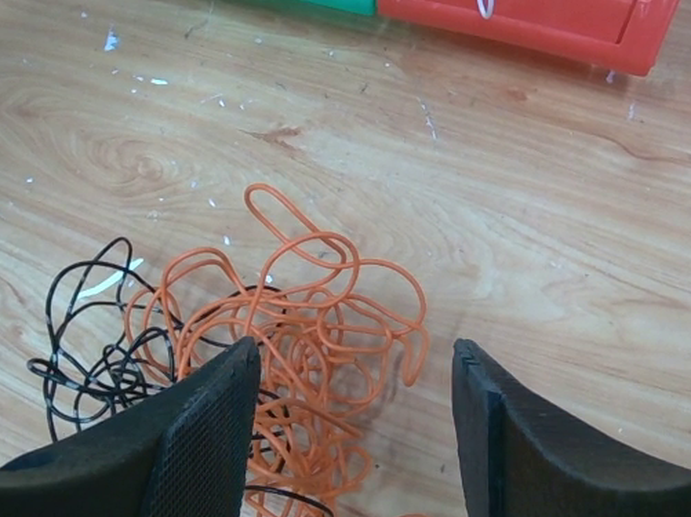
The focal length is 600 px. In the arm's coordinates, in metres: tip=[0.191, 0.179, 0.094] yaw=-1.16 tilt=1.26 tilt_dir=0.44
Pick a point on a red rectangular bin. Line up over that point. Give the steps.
Red rectangular bin: at (591, 15)
Where the gripper would land: (389, 413)
Offset right in the image ≈ 0.086 m
Offset up in the image ≈ 0.148 m
Image right, in the arm's axes = (cos(yaw), sin(yaw)) = (cos(-1.16), sin(-1.16)) = (0.399, -0.917)
Image up, in the arm's axes = (-sin(yaw), cos(yaw)) = (0.917, 0.399)
Move = offset right × image right + offset up × image up = 0.086 × (0.399, -0.917) + 0.148 × (0.917, 0.399) = (0.170, -0.020) m
Goal = tip + move = (0.191, 0.179) + (0.170, -0.020) = (0.361, 0.159) m
Distance to move = √(0.170² + (-0.020)²) = 0.171 m
Lined up to begin with (within 0.02 m)? 0.171 ≥ 0.02, so no
